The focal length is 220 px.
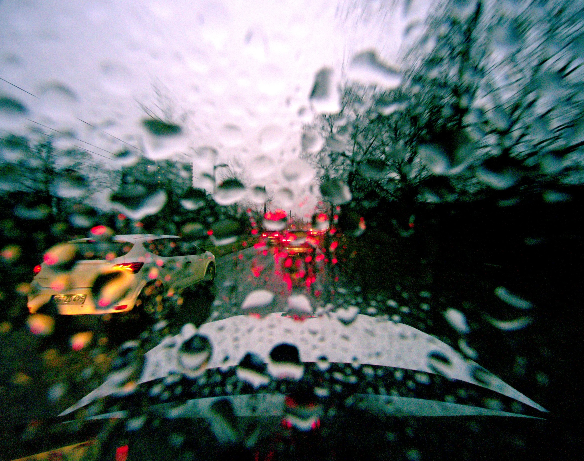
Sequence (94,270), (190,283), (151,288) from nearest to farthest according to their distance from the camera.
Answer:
(94,270), (151,288), (190,283)

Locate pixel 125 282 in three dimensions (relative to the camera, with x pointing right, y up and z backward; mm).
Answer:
(-2582, -802, -3301)

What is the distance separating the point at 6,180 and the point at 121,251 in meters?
27.8

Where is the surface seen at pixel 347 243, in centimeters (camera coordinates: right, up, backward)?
(364, -103, -1541)

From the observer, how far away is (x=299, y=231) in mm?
10711

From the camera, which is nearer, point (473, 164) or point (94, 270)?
point (94, 270)

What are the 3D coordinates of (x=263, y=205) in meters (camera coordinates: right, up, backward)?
(-4.62, 3.23, -30.50)

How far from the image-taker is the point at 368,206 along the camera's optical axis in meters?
25.1

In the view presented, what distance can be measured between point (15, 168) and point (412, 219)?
33.2 meters

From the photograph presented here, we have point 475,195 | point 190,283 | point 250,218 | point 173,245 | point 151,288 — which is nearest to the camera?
point 151,288

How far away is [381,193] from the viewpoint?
19910 mm

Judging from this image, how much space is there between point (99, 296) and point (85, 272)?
0.37 metres

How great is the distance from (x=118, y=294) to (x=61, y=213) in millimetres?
36886

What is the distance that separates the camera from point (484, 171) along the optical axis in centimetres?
759

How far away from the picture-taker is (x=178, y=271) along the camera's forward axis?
472 cm

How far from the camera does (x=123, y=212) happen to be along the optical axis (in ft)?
107

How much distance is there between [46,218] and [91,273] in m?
36.9

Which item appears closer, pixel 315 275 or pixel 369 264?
pixel 369 264

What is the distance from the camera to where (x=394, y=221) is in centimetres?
1359

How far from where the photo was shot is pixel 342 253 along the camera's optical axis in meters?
11.6

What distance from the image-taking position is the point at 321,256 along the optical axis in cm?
1052

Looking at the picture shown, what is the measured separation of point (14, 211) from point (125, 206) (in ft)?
42.1

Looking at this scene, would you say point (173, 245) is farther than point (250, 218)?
No
